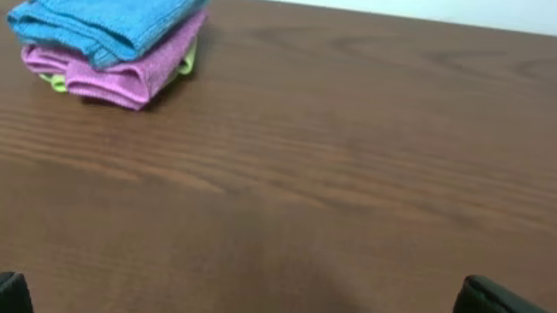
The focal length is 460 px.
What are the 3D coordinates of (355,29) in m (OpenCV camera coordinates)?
(0.091, -0.153, 0.556)

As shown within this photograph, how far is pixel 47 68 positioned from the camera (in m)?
0.37

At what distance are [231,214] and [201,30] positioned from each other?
0.27 metres

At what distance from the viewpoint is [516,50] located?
0.56 meters

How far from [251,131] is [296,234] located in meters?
0.11

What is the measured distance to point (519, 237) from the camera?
1.096 ft

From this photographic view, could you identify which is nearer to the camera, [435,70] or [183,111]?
[183,111]

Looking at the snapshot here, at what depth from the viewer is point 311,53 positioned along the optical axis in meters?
0.50

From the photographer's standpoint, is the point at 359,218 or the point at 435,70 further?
the point at 435,70

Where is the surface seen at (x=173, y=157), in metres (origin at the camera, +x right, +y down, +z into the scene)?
(-0.081, 0.001, 0.348)

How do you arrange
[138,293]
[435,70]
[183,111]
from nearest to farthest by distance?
[138,293] → [183,111] → [435,70]

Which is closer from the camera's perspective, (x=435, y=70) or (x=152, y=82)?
(x=152, y=82)

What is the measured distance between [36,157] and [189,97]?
0.14 m

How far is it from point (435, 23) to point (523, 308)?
1.882 ft

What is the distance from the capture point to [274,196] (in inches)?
13.08

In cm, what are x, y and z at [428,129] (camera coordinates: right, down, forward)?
(13.1, -2.4, 41.8)

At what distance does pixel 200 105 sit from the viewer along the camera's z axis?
0.40m

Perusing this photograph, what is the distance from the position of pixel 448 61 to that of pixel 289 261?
339 mm

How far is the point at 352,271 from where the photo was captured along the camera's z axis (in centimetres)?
29.3

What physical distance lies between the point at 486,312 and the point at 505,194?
308 millimetres

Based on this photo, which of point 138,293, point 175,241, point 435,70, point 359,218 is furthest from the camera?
point 435,70

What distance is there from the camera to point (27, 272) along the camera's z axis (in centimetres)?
25.9

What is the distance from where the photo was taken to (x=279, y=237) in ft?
1.00
